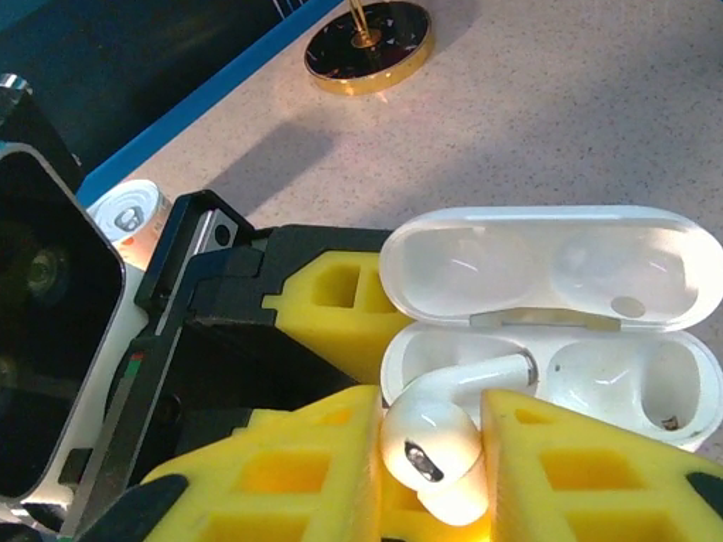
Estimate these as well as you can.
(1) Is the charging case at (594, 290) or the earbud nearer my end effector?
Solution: earbud
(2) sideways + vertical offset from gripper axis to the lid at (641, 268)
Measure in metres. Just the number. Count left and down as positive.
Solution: [-0.037, -0.019]
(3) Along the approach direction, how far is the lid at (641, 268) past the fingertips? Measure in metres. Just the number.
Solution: 0.016
